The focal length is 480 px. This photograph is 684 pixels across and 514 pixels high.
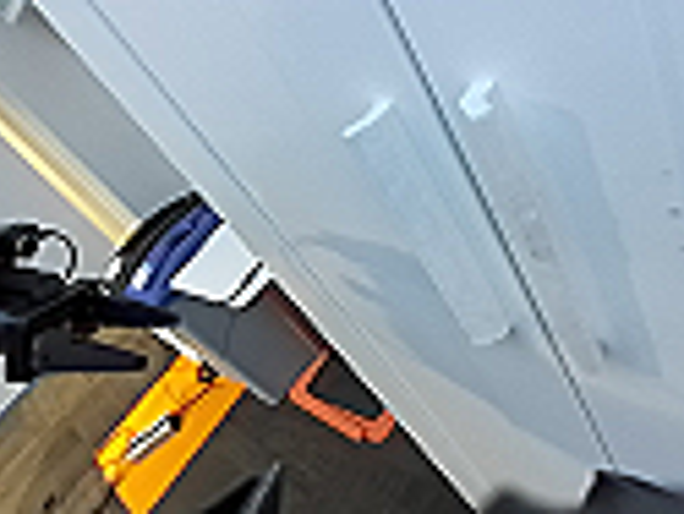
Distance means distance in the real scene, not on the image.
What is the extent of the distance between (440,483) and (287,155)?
1.104 m

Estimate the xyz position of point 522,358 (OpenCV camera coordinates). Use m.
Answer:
(0.154, 0.086, 0.401)

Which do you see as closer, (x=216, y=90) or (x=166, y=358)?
(x=216, y=90)

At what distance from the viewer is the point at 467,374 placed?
498 millimetres

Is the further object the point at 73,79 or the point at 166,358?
the point at 166,358

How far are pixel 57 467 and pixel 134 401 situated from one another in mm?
427

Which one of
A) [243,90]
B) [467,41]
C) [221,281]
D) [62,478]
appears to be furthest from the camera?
[62,478]

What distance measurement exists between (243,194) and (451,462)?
622 millimetres

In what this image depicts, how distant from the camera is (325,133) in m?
0.336

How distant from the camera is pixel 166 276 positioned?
1462 millimetres

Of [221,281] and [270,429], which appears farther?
[270,429]

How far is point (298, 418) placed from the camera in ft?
5.351

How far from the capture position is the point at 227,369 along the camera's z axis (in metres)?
1.598

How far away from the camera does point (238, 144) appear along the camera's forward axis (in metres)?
0.433

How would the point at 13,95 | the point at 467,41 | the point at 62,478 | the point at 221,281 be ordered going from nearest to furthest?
the point at 467,41 < the point at 221,281 < the point at 13,95 < the point at 62,478

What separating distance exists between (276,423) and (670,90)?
166.4cm

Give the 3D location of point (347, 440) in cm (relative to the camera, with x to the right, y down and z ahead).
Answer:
(1.7, 56.3, 146.0)

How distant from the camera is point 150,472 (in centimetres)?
181.4

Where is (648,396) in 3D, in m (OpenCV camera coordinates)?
(0.213, 0.097, 0.325)

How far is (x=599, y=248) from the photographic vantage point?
0.833 feet

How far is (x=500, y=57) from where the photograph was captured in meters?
0.210

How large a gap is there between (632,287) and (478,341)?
0.123 metres

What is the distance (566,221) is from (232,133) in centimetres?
28.8
